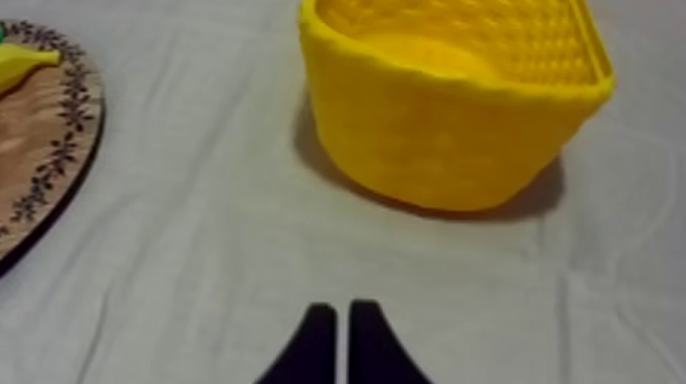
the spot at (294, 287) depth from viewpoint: 310 millimetres
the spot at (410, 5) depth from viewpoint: 469 millimetres
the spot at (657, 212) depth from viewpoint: 392 millimetres
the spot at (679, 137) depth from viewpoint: 463 millimetres
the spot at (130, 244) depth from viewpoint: 315 millimetres
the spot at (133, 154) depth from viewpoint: 361 millimetres
